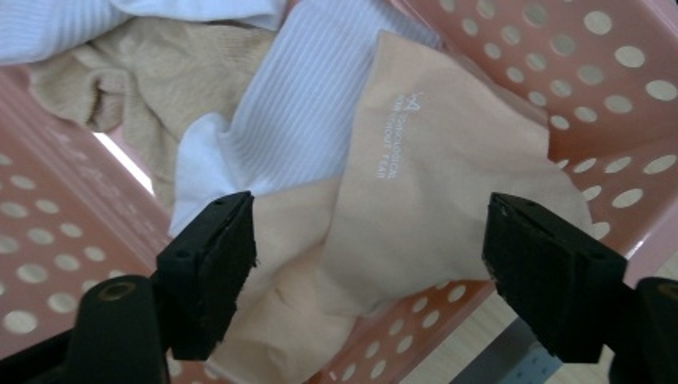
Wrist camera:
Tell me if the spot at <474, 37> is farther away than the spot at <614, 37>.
Yes.
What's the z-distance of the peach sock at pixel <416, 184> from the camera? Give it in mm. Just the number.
135
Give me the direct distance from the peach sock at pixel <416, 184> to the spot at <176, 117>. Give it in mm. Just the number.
108
